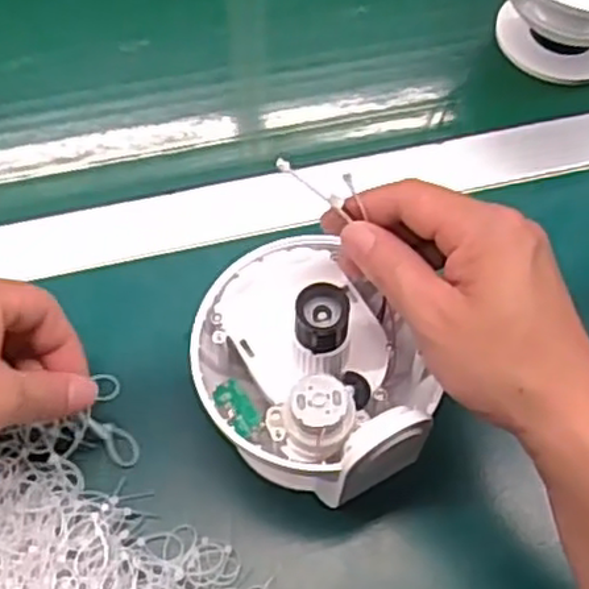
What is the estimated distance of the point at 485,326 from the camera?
0.322 meters

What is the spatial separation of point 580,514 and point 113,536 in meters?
0.216

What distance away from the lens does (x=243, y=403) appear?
1.292ft

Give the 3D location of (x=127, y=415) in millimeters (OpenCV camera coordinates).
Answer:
(-89, 65, 448)

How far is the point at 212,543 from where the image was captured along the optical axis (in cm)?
41.2

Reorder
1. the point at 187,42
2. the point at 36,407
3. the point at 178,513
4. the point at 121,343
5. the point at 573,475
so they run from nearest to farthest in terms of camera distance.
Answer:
the point at 573,475 → the point at 36,407 → the point at 178,513 → the point at 121,343 → the point at 187,42

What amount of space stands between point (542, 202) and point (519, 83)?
12.4 cm

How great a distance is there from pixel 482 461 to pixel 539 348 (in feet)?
0.472

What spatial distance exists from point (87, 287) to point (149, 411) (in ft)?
0.263

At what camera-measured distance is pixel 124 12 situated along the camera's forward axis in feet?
2.640

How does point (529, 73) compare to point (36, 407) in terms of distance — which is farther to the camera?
point (529, 73)

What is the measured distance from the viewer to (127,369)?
46.0 centimetres

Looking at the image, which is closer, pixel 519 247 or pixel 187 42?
pixel 519 247

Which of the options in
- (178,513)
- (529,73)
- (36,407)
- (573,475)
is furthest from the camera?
(529,73)

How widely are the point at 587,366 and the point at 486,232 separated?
0.066 meters

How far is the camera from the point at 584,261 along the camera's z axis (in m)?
0.498

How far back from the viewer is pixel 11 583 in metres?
0.376

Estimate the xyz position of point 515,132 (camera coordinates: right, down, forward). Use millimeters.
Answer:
(169, -123, 637)

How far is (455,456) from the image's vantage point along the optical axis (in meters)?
0.445

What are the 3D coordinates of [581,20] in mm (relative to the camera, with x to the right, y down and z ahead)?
(175, -167, 511)

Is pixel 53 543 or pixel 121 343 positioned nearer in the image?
pixel 53 543

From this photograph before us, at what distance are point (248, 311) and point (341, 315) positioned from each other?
0.197ft

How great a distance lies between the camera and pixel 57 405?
0.389m
